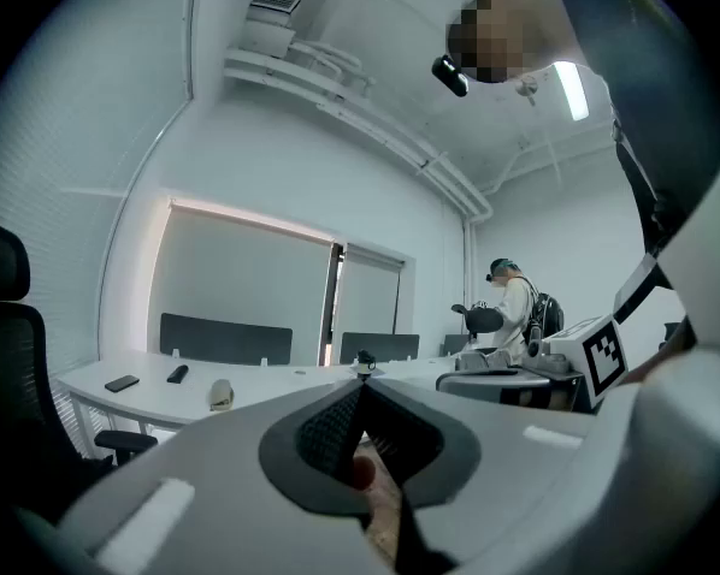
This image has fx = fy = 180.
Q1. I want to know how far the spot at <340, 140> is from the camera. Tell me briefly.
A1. The spot at <340, 140> lies at roughly 1528 millimetres from the camera.

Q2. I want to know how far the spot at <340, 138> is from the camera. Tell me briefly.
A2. The spot at <340, 138> lies at roughly 1530 millimetres from the camera.

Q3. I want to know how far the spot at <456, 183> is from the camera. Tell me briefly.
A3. The spot at <456, 183> lies at roughly 2054 millimetres from the camera.

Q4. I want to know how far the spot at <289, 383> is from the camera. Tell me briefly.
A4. The spot at <289, 383> lies at roughly 841 millimetres from the camera.

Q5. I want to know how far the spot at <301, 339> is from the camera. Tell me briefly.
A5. The spot at <301, 339> lies at roughly 1331 millimetres from the camera.

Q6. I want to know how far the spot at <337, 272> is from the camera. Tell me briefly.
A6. The spot at <337, 272> lies at roughly 1610 millimetres from the camera.

